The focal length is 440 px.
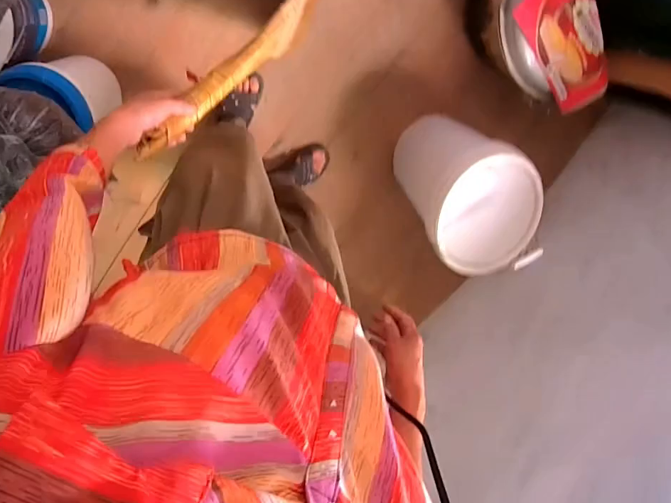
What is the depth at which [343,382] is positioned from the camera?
328 millimetres

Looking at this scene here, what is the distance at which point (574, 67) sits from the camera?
983 millimetres

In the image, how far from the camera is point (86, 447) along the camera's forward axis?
123mm

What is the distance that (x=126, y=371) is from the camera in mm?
177

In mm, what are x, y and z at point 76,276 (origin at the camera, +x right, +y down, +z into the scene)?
(-138, 15, 205)

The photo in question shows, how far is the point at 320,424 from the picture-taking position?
0.259m

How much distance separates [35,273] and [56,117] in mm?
626

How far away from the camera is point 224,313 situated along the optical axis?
0.864ft

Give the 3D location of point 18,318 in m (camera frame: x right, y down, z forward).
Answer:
(-0.135, 0.033, 0.153)

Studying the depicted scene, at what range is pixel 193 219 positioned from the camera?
51.1 cm

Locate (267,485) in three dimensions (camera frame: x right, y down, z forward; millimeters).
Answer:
(-26, 114, 191)

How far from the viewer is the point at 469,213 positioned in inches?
39.19

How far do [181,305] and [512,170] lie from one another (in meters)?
0.922

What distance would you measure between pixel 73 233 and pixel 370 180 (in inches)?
46.68

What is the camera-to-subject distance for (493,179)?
37.81 inches

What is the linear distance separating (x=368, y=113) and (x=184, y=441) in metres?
1.211

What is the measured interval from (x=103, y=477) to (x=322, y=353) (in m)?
0.230

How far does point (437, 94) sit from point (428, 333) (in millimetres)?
848
